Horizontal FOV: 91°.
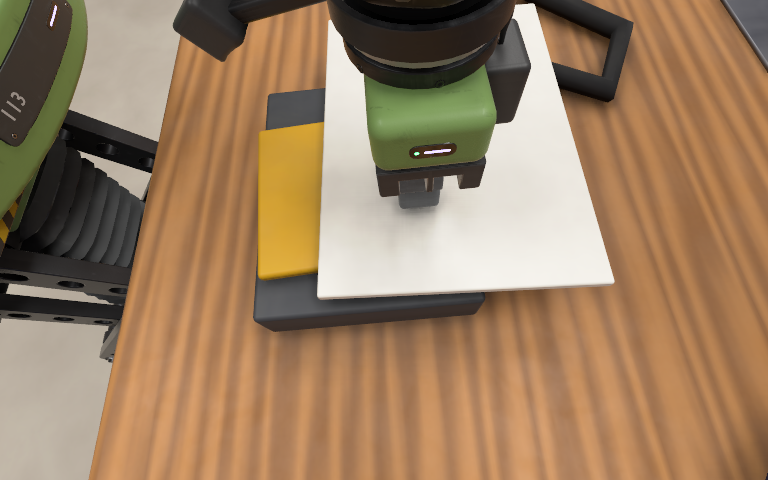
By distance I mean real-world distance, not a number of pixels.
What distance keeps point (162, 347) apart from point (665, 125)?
0.506 m

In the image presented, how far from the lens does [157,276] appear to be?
0.342 metres

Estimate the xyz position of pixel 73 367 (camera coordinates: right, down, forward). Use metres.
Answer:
(-0.936, 0.384, 1.146)

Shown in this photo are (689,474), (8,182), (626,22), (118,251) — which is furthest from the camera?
(118,251)

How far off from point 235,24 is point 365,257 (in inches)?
6.27

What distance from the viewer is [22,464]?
41.23 inches

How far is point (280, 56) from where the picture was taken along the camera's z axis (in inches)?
17.54

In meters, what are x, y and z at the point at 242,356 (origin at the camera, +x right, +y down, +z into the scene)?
(-0.115, 0.095, 0.309)

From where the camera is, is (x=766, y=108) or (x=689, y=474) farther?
(x=766, y=108)

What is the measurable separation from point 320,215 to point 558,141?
0.194 meters

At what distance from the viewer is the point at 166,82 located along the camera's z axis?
1.607 metres

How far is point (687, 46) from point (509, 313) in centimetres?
36.7

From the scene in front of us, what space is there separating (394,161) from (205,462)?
268 millimetres

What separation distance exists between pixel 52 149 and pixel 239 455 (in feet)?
1.329

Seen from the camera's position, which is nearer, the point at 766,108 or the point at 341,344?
the point at 341,344

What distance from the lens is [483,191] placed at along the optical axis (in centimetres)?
28.5

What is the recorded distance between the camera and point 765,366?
28.2 cm

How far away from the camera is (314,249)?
0.283m

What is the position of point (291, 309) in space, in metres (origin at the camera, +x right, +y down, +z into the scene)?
(-0.067, 0.050, 0.276)

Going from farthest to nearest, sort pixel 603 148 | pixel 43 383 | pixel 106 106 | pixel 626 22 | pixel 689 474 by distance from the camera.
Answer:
pixel 106 106
pixel 43 383
pixel 626 22
pixel 603 148
pixel 689 474

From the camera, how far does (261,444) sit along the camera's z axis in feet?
0.925

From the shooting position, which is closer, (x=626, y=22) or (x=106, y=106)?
(x=626, y=22)

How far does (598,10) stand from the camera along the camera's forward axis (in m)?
0.410
